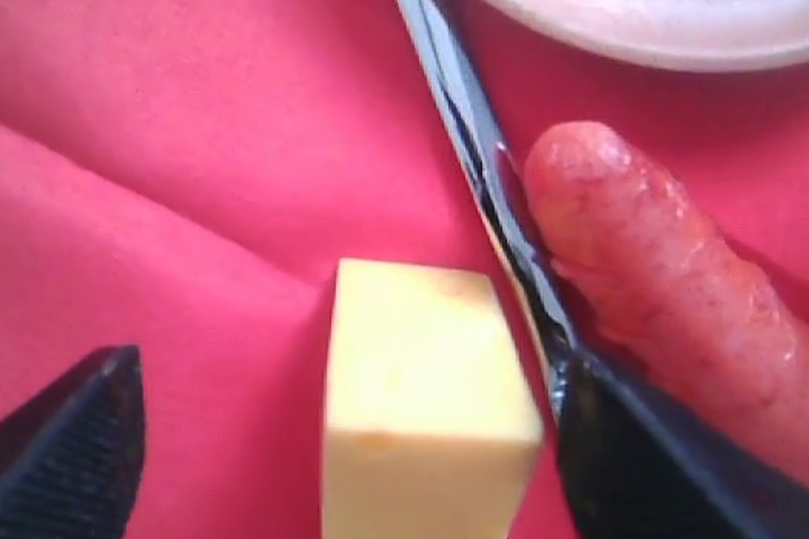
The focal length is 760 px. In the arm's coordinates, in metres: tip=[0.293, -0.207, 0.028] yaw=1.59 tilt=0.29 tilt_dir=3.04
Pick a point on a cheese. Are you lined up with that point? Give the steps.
Cheese: at (433, 419)
Where the gripper would land: (360, 401)
Gap right in the image: about 0.012 m
Gap up in the image: about -0.002 m
Image right, in the arm's axes = (cos(yaw), sin(yaw)) = (cos(1.59), sin(1.59)) = (-0.019, 1.000)
Image up, in the arm's axes = (-sin(yaw), cos(yaw)) = (-1.000, -0.019)
Move = gap right * image right + gap up * image up = 0.012 * (-0.019, 1.000) + (-0.002) * (-1.000, -0.019) = (0.002, 0.012) m
Target = tip + move = (0.293, -0.207) + (0.002, 0.012) = (0.295, -0.195) m
Length of the move = sqrt(0.002^2 + 0.012^2) = 0.012 m
Lined up (within 0.02 m)? 0.012 < 0.02, so yes
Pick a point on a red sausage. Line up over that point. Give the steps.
Red sausage: at (700, 314)
Where the gripper would land: (360, 401)
Gap right in the image: about 0.062 m
Gap up in the image: about 0.010 m
Image right, in the arm's axes = (cos(yaw), sin(yaw)) = (cos(1.59), sin(1.59)) = (-0.019, 1.000)
Image up, in the arm's axes = (-sin(yaw), cos(yaw)) = (-1.000, -0.019)
Move = gap right * image right + gap up * image up = 0.062 * (-0.019, 1.000) + 0.010 * (-1.000, -0.019) = (-0.011, 0.062) m
Target = tip + move = (0.293, -0.207) + (-0.011, 0.062) = (0.282, -0.145) m
Length of the move = sqrt((-0.011)^2 + 0.062^2) = 0.063 m
Lined up before the move (within 0.02 m)? 0.063 >= 0.02, so no
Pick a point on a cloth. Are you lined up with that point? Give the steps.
Cloth: at (145, 103)
Where the gripper would land: (360, 401)
Gap right in the image: about -0.042 m
Gap up in the image: about 0.049 m
Image right, in the arm's axes = (cos(yaw), sin(yaw)) = (cos(1.59), sin(1.59)) = (-0.019, 1.000)
Image up, in the arm's axes = (-sin(yaw), cos(yaw)) = (-1.000, -0.019)
Move = gap right * image right + gap up * image up = -0.042 * (-0.019, 1.000) + 0.049 * (-1.000, -0.019) = (-0.048, -0.043) m
Target = tip + move = (0.293, -0.207) + (-0.048, -0.043) = (0.245, -0.250) m
Length of the move = sqrt((-0.048)^2 + (-0.043)^2) = 0.064 m
Lined up (within 0.02 m)? 0.064 >= 0.02, so no
